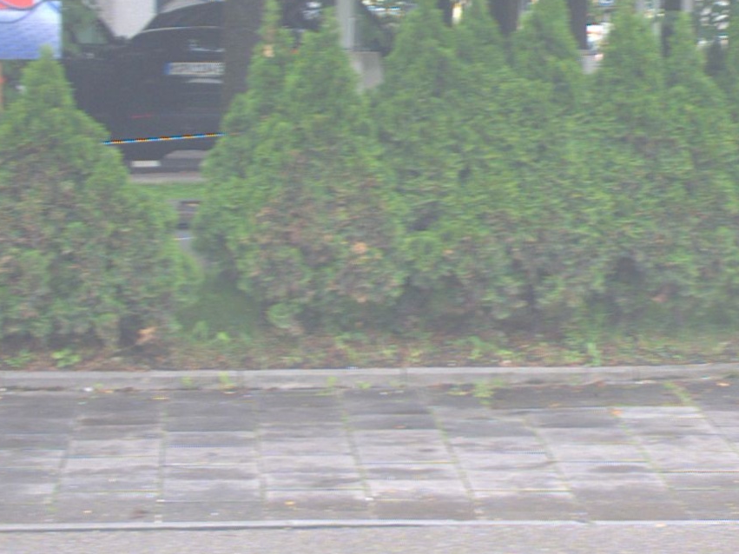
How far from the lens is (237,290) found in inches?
539

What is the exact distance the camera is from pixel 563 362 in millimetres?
12821

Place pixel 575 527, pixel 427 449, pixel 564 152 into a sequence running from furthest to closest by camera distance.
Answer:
1. pixel 564 152
2. pixel 427 449
3. pixel 575 527

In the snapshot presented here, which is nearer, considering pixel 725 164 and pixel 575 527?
pixel 575 527

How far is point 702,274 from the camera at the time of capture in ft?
42.3

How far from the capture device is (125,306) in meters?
12.6

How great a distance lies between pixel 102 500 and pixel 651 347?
137 inches

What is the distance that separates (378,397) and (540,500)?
86.9 inches

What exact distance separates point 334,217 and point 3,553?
3.53m

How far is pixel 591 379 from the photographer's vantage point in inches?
502

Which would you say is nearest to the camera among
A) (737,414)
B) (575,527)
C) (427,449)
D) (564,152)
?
(575,527)

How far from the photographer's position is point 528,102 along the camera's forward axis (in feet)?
42.0

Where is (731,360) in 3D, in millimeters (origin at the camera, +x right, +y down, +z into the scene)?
(1583, 363, 12987)

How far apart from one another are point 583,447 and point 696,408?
104cm

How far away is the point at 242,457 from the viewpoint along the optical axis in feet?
36.3

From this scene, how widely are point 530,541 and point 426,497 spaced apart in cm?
90

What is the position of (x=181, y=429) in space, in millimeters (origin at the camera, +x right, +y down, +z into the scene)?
(-734, 588, 11634)

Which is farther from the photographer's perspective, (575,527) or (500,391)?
(500,391)

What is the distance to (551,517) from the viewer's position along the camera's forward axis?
33.1 ft

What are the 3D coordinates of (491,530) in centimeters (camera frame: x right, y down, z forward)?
(40, 82, 975)

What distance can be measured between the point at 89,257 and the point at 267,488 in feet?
8.09

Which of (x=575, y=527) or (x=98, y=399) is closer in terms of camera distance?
(x=575, y=527)

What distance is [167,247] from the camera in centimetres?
1256
